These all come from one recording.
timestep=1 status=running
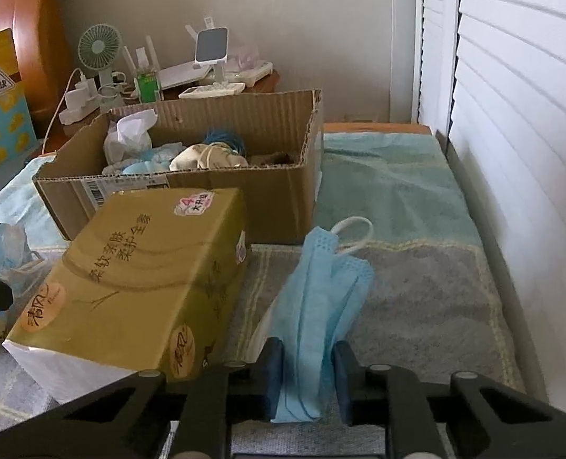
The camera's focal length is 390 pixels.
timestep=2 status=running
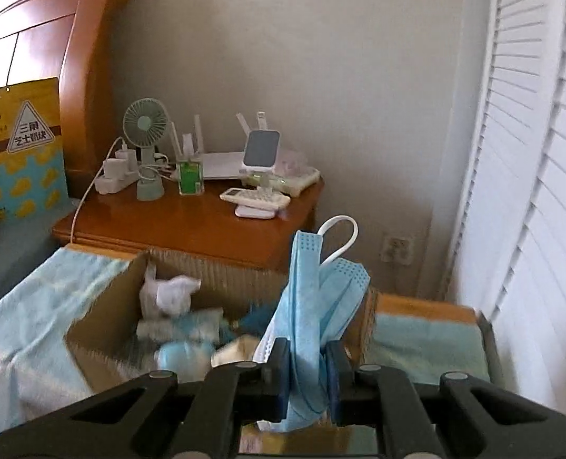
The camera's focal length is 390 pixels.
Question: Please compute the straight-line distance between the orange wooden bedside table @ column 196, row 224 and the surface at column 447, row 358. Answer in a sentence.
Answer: The estimated distance from the surface at column 447, row 358 to the orange wooden bedside table @ column 196, row 224 is 50 cm.

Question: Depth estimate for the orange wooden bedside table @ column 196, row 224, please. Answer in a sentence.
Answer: Seen from the camera, the orange wooden bedside table @ column 196, row 224 lies at a depth of 70 cm.

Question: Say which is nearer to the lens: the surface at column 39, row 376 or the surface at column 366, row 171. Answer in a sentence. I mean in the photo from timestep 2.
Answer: Depth-wise, of the surface at column 39, row 376 and the surface at column 366, row 171, the nearer is the surface at column 39, row 376.

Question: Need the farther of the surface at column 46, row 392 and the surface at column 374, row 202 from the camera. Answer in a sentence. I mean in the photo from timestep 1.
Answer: Seen from the camera, of the surface at column 46, row 392 and the surface at column 374, row 202 the further one is the surface at column 374, row 202.

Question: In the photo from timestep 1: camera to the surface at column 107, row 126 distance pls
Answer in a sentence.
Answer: The image puts the surface at column 107, row 126 at a depth of 37 cm.

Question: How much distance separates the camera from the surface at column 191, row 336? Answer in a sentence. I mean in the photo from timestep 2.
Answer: The distance between the lens and the surface at column 191, row 336 is 31 cm.

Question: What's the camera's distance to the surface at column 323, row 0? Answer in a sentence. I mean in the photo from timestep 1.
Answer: From where the picture was taken, the surface at column 323, row 0 is about 80 cm away.

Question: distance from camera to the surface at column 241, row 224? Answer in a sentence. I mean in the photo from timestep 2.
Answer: The image puts the surface at column 241, row 224 at a depth of 70 cm.

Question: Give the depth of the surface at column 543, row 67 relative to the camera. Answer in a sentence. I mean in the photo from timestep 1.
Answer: The estimated depth of the surface at column 543, row 67 from the camera is 18 cm.

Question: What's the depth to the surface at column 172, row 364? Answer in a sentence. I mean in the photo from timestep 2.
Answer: Measured from the camera, the surface at column 172, row 364 is 27 cm away.

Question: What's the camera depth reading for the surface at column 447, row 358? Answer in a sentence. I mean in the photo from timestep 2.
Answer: Relative to the camera, the surface at column 447, row 358 sits at a depth of 33 cm.

